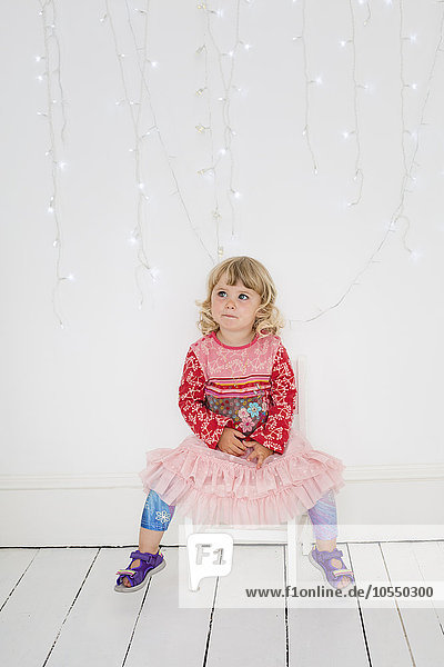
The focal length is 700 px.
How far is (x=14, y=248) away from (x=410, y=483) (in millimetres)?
1516

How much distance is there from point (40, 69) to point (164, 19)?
422mm

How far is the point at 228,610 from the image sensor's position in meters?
1.88

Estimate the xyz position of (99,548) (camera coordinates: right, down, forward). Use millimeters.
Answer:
(-408, 715, 2314)

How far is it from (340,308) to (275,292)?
25cm

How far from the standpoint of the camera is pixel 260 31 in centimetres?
218

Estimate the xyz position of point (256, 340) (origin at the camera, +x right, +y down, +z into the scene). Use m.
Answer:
(0.11, 0.02, 2.17)

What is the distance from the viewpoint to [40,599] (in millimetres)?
1965

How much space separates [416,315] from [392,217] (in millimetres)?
328

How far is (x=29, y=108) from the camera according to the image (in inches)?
87.0

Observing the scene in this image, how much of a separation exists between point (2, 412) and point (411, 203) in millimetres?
1507

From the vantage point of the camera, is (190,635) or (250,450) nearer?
(190,635)

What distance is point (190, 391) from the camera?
7.02 feet

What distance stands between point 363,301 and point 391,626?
3.23 feet

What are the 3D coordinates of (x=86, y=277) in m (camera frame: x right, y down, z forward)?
(-0.44, -0.18, 2.27)

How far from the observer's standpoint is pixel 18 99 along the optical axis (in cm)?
221

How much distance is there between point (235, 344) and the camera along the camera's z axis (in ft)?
7.15

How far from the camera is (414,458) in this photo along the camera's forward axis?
2.33 m

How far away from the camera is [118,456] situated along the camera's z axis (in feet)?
7.65
